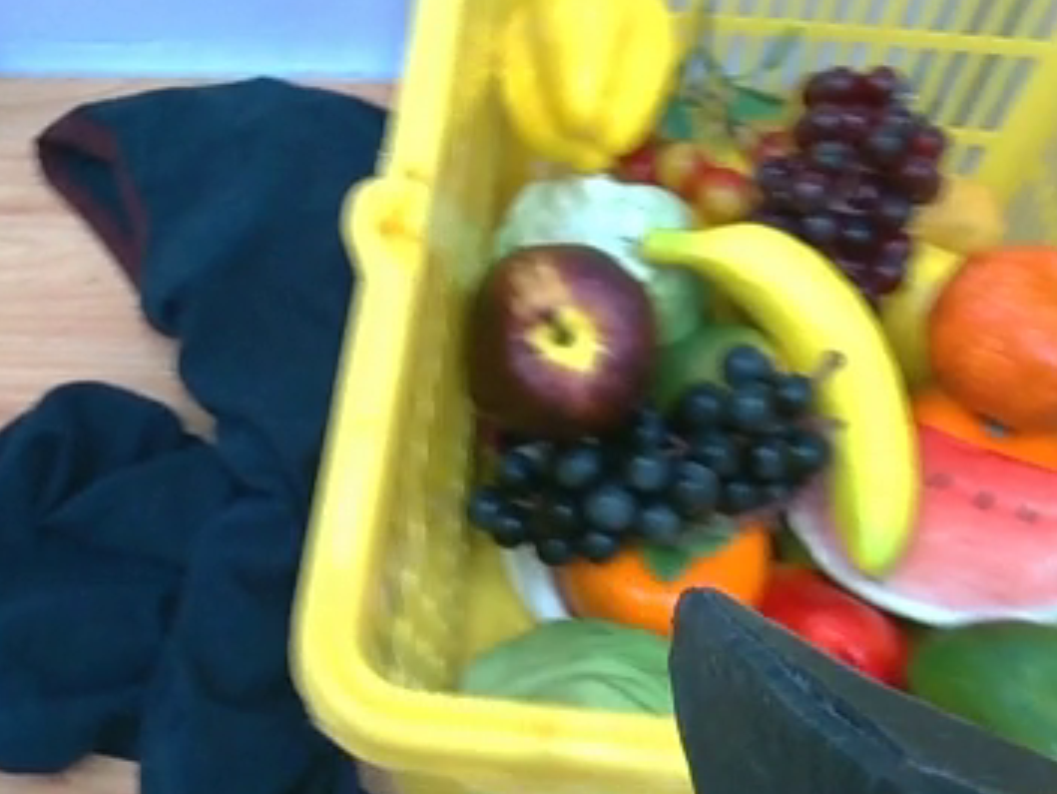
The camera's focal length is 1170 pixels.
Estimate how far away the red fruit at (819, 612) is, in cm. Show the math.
Actual size ≈ 5.6 cm
Endpoints: (768, 583), (903, 661)
Size in the image = √((903 - 768)² + (661 - 583)²) = 156 px
Depth = focal length · actual size / size in the image = 1170 · 5.6 / 156 = 42.0 cm
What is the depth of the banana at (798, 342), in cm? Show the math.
Actual size ≈ 13.7 cm
Endpoints: (720, 227), (915, 515)
Size in the image = √((915 - 720)² + (515 - 227)²) = 348 px
Depth = focal length · actual size / size in the image = 1170 · 13.7 / 348 = 46.1 cm
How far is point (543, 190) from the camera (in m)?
0.499
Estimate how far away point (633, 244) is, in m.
0.488
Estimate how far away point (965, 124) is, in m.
0.579
